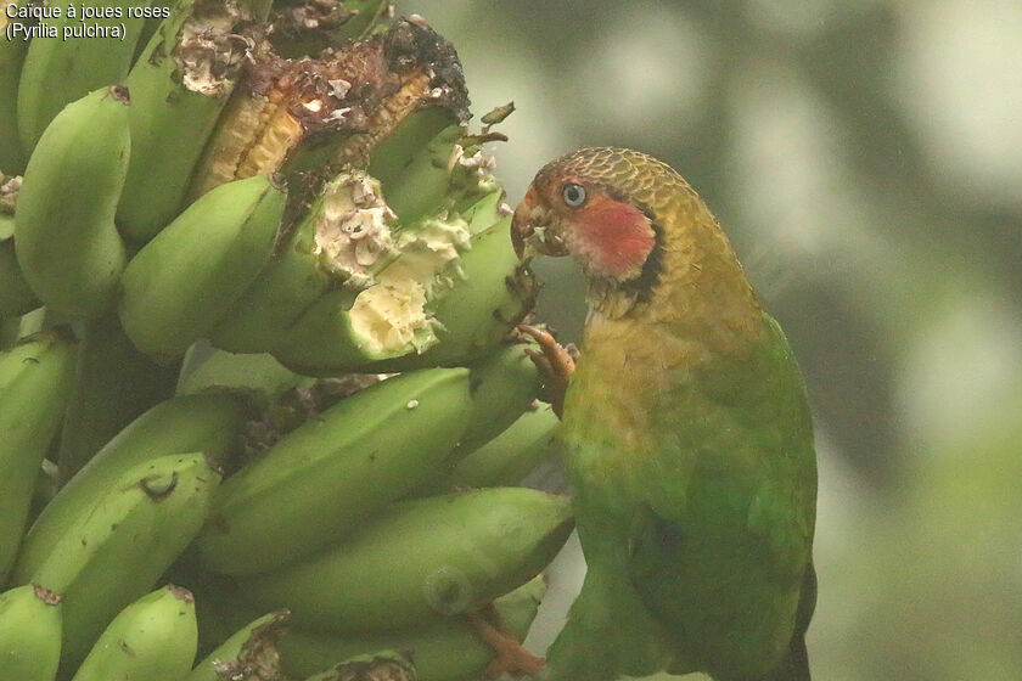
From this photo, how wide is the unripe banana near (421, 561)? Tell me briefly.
3.8 cm or so.
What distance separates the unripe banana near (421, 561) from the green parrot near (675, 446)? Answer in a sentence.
The distance is about 11.7 cm.
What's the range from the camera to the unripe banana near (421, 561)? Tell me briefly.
About 63.1 cm from the camera.
